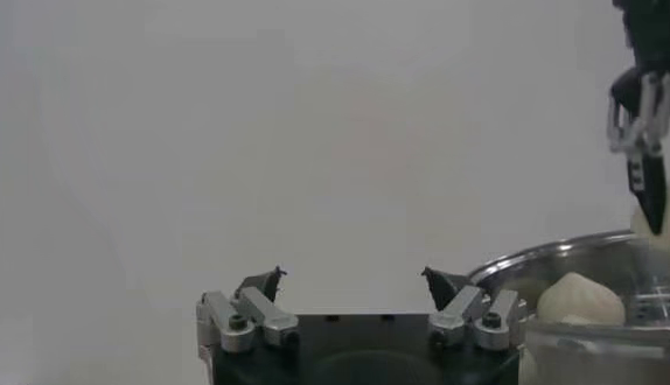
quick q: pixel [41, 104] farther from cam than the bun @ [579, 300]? Yes
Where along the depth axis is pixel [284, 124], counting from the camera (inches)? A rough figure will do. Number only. 25
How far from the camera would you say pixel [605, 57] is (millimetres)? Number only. 683
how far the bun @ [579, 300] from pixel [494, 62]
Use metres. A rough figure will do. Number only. 0.45
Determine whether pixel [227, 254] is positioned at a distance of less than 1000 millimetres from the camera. Yes
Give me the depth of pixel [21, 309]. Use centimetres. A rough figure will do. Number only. 61
